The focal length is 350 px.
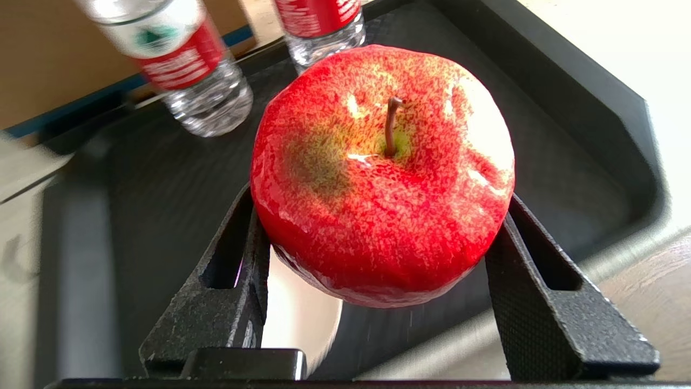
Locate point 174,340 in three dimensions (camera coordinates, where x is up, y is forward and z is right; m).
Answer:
(-0.028, 0.068, -0.034)

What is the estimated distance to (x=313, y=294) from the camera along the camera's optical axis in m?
0.237

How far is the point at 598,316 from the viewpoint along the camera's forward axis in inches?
2.85

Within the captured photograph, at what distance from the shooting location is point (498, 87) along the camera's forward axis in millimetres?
291

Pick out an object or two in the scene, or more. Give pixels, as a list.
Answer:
- apple (382,173)
- black tray (588,108)

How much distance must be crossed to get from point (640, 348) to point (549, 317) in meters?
0.015

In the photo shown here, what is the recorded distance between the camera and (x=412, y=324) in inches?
8.51

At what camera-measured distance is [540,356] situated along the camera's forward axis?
0.252 ft

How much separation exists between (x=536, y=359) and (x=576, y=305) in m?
0.016

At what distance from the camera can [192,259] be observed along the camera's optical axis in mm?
272

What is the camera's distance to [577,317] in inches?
2.84

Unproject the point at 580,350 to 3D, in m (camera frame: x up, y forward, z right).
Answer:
(-0.030, 0.065, 0.045)

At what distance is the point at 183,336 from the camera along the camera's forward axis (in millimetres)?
68
